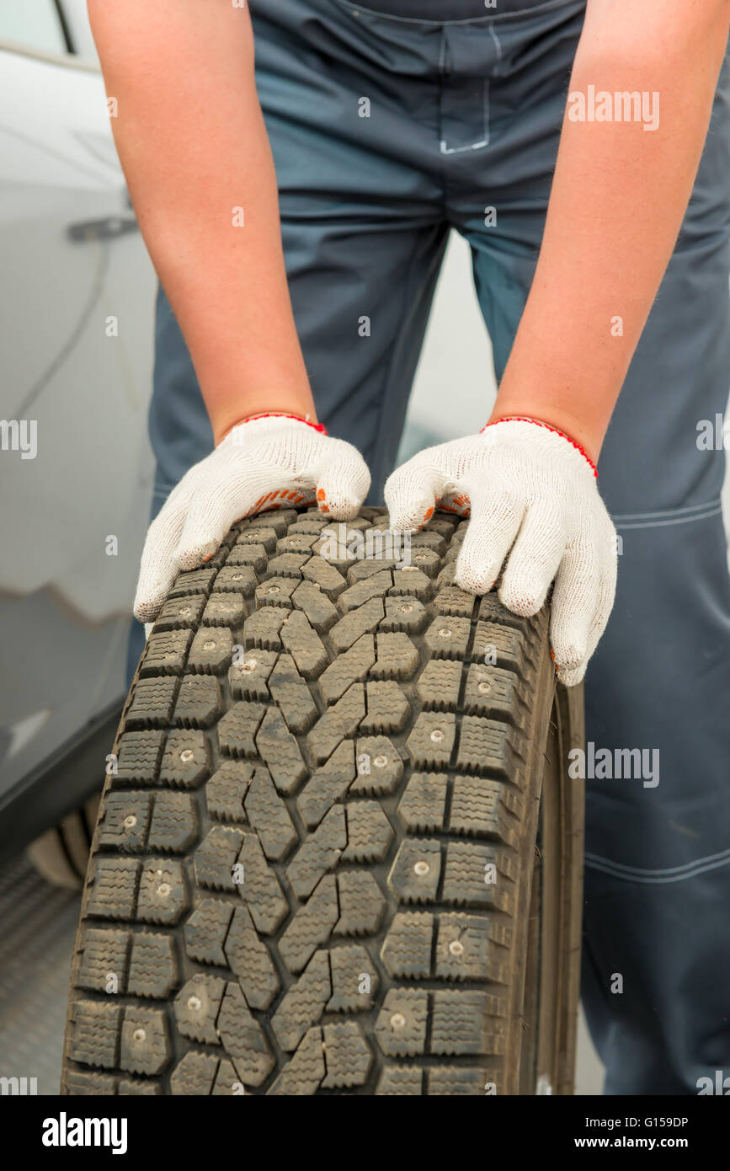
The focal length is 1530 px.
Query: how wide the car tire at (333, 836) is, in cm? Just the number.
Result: 23.0
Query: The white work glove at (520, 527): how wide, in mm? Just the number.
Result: 95
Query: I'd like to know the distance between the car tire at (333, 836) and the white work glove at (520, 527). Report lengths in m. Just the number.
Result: 0.200
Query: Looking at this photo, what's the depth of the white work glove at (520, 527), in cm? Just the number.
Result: 80.9
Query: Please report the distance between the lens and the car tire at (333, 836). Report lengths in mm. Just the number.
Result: 717
